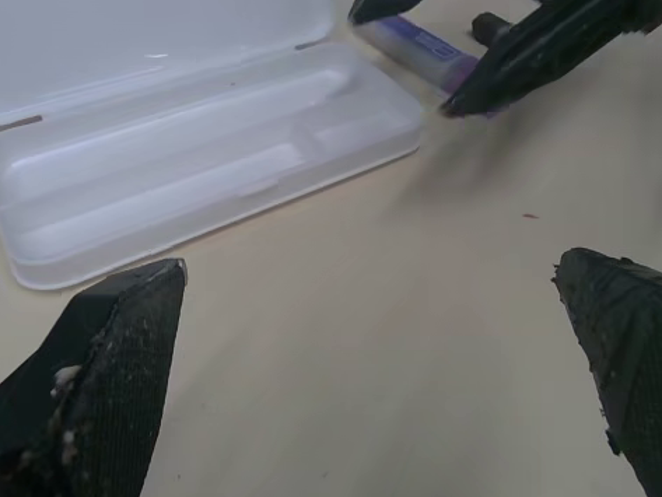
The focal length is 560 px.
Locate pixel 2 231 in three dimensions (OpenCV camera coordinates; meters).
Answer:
(-0.140, -0.007, 0.232)

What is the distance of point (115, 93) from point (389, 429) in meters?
0.230

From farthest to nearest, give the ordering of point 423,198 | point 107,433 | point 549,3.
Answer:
point 423,198 → point 549,3 → point 107,433

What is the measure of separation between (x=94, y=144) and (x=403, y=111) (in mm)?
159

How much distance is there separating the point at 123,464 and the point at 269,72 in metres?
0.278

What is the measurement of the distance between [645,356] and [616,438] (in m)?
0.016

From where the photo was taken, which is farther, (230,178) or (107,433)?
(230,178)

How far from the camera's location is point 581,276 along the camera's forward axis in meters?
0.096

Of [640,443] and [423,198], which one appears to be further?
[423,198]

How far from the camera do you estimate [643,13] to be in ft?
0.644

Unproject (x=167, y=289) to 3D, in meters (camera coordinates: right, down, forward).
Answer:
(-0.028, 0.007, 0.094)

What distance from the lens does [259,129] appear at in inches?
11.23

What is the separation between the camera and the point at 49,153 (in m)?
0.268

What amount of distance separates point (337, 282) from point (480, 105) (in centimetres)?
8.7

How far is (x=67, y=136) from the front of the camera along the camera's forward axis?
0.275 meters

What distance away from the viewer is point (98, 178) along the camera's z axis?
25.8 centimetres

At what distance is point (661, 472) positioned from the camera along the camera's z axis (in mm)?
73

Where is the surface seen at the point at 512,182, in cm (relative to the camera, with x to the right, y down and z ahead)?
(8.8, -3.2, 26.5)

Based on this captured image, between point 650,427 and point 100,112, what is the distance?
286 mm

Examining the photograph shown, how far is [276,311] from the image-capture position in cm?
21.4

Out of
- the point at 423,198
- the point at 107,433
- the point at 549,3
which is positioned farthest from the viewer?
the point at 423,198

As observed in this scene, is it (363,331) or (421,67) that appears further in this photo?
(421,67)

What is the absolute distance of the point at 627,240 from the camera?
0.245m
